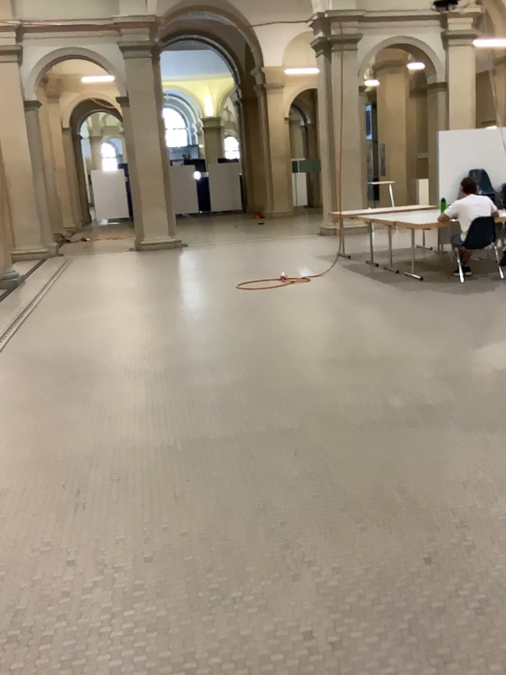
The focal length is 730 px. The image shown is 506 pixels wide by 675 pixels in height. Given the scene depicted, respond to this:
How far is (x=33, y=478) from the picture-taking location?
3926mm

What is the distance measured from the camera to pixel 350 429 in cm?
425

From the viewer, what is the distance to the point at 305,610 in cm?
257

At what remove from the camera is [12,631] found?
2.61m

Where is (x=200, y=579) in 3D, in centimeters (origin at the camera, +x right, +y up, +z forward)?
(-20, -92, 282)

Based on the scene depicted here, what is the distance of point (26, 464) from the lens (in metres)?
4.13

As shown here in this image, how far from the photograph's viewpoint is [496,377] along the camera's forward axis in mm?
4919

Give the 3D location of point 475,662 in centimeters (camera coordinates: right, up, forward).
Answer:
(68, -99, 222)

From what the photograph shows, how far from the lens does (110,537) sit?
126 inches

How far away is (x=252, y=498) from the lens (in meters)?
3.46

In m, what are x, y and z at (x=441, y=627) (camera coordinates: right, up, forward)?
(0.62, -0.96, 2.40)

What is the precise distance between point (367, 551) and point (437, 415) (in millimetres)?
1625

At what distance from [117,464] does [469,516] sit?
1889 millimetres

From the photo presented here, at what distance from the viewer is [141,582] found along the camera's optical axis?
2.83m
